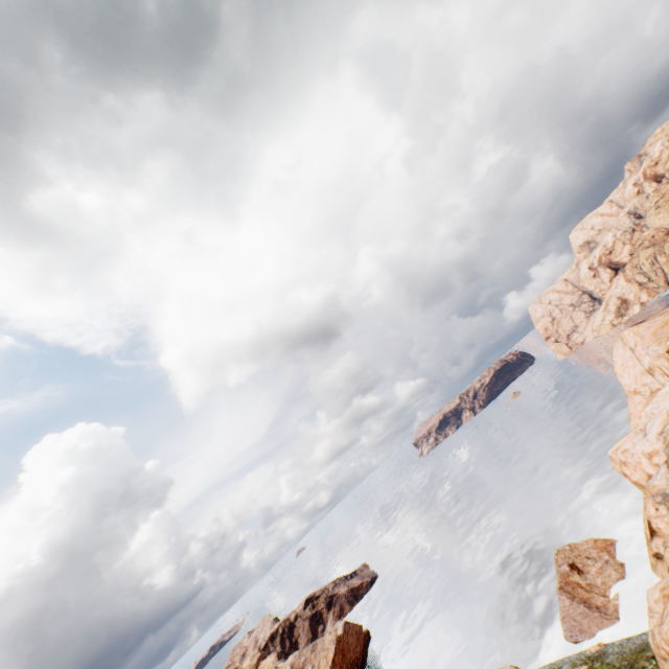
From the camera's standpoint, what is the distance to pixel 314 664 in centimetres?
6347

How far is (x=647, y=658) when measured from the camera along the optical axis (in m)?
27.7

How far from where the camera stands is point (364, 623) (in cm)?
7900

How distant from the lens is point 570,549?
4528 cm

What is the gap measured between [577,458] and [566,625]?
130 feet

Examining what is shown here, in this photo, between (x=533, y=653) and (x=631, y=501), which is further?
(x=631, y=501)

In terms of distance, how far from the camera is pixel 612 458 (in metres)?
19.0

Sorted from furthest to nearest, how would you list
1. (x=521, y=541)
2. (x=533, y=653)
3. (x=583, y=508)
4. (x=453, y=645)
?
(x=521, y=541)
(x=583, y=508)
(x=453, y=645)
(x=533, y=653)

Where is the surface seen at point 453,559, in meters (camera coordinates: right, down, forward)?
(25.52, 48.45, 71.94)

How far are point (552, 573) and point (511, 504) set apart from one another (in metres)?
27.8

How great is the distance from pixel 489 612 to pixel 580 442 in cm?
4188

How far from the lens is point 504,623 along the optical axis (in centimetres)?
4550

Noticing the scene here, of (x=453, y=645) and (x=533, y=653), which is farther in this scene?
(x=453, y=645)

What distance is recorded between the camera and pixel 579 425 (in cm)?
7988

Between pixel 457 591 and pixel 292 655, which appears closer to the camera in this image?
pixel 457 591

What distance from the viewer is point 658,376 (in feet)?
109

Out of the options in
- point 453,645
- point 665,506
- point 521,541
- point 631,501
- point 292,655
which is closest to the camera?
point 665,506

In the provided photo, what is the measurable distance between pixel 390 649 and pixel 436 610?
1130 cm

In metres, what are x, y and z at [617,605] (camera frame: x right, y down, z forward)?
(29.93, 28.71, 35.41)

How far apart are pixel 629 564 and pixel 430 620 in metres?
36.4

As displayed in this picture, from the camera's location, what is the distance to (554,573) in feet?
152

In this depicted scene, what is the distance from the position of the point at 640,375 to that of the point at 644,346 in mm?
7357

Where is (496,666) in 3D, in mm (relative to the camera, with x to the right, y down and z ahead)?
(19660, 40401, 40719)
